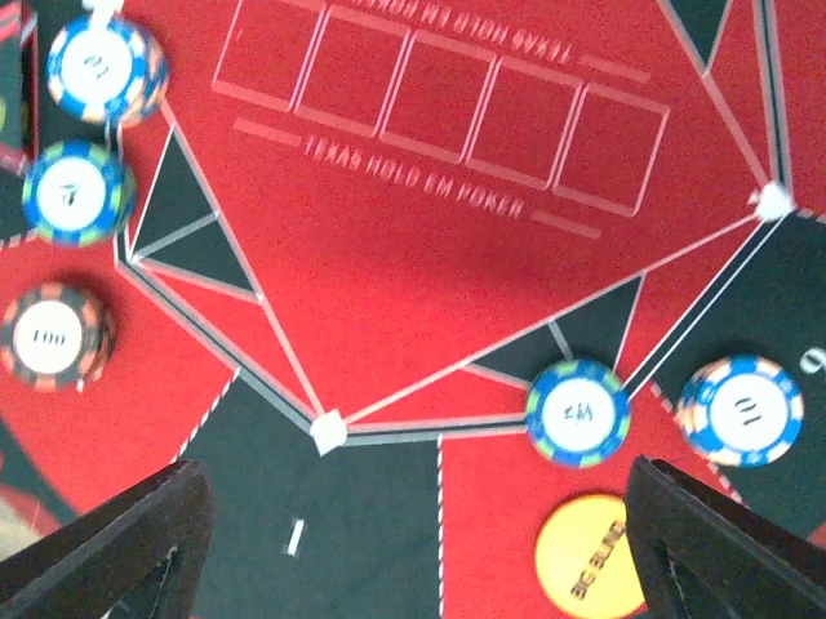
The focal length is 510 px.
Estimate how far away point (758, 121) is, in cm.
20.4
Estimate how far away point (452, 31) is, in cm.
20.8
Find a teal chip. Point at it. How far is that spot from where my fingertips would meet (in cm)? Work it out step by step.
Where the fingertips would meet: at (418, 491), depth: about 9.5 cm
Teal chip: at (577, 410), depth: about 19.4 cm
Ahead = object depth - fingertip depth = 19.4 - 9.5 = 9.9 cm
Right of the fingertips: about 6.3 cm
Down from the fingertips: about 0.5 cm
Total distance = sqrt(ahead^2 + right^2 + down^2) = sqrt(9.9^2 + 6.3^2 + 0.5^2) = 11.7 cm
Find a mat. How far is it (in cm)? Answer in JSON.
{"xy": [426, 246], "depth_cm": 20.6}
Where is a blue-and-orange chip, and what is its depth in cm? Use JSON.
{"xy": [738, 410], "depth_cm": 18.8}
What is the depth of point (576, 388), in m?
0.194
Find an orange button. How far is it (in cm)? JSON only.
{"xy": [590, 565], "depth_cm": 19.8}
